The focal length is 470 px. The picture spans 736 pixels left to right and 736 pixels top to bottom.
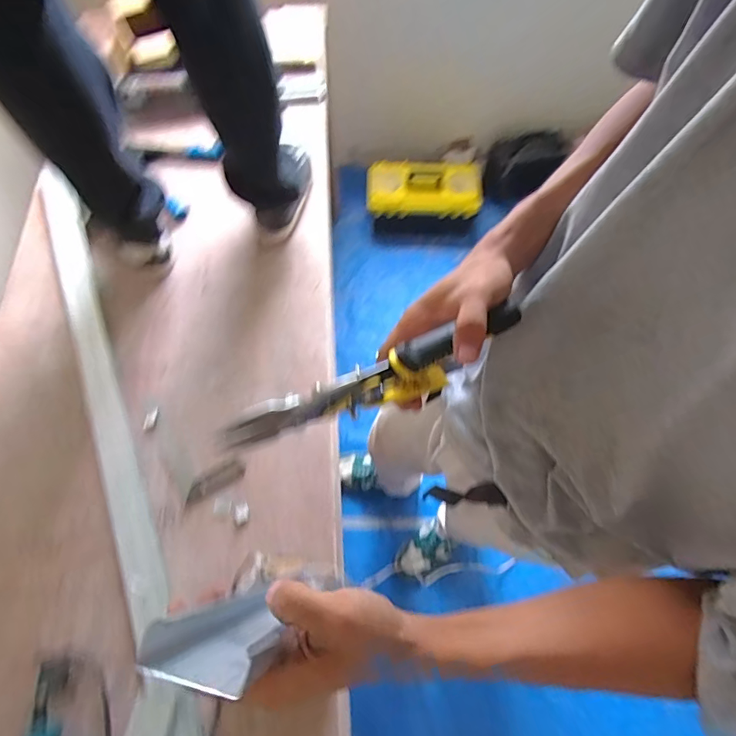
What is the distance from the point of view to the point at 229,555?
683mm

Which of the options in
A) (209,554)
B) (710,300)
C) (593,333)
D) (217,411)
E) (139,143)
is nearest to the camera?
(710,300)

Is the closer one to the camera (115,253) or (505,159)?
(115,253)

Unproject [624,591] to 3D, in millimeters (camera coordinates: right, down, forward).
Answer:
(188, 164, 341)

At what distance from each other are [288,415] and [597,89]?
6.256 feet

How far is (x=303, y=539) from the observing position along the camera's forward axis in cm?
70.5

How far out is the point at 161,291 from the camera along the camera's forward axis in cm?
90.1

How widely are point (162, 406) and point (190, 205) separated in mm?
477

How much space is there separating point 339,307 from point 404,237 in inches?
14.69

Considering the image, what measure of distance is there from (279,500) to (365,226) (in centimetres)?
140.8

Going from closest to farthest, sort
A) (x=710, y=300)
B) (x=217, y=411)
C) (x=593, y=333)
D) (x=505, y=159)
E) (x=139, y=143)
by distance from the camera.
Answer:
1. (x=710, y=300)
2. (x=593, y=333)
3. (x=217, y=411)
4. (x=139, y=143)
5. (x=505, y=159)

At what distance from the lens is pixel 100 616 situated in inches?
26.89

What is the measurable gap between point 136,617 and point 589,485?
0.621 m

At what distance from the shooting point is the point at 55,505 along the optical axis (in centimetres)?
74.7

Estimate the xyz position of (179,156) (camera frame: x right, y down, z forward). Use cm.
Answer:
(-40.8, -45.7, 104.6)

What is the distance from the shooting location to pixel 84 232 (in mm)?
892

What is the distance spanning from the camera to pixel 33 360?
33.51 inches

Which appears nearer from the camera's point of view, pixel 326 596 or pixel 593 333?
pixel 326 596

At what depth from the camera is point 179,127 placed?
106.8cm

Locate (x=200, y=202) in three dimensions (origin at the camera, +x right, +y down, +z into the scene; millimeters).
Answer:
(-364, -360, 1049)

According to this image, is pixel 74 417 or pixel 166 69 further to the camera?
pixel 166 69

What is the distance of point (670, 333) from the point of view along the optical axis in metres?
0.289

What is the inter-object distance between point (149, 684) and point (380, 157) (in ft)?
6.144
